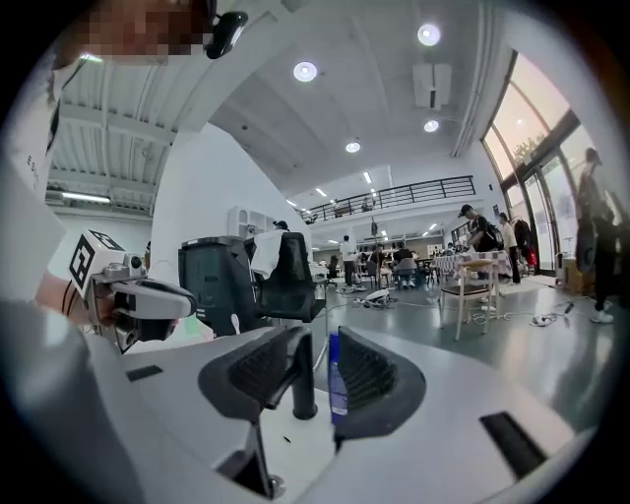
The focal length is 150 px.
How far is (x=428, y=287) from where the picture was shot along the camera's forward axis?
3.037 meters

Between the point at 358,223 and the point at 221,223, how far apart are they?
15.774ft

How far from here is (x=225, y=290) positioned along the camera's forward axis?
3.417ft

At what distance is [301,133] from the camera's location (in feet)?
14.797

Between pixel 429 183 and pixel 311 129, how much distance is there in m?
4.739

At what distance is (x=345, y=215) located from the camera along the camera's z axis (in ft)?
19.938

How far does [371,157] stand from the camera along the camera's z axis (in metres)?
5.032

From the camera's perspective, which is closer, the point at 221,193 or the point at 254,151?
the point at 221,193

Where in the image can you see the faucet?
(303,379)

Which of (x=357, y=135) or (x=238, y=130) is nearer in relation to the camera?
(x=238, y=130)

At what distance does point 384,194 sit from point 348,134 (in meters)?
2.678

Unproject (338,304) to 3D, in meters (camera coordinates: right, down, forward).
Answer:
(0.520, 0.953, 2.741)

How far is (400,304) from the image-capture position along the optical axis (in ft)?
7.365

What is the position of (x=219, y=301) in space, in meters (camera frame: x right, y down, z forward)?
(-0.705, 0.359, 1.009)

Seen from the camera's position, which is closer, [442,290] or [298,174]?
[442,290]

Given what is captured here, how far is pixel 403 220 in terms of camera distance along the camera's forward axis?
197.68 inches

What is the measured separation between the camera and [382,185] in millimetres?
5624

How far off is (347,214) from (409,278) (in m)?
3.742
